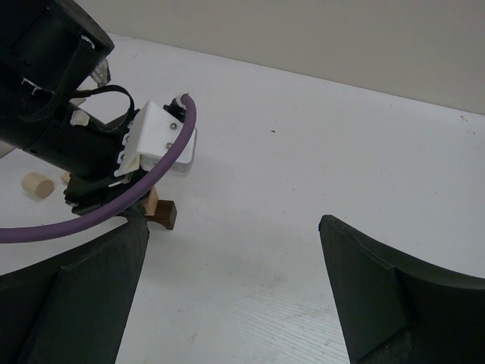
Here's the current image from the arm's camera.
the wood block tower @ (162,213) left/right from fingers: 99 mm left
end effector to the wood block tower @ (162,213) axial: 139 mm
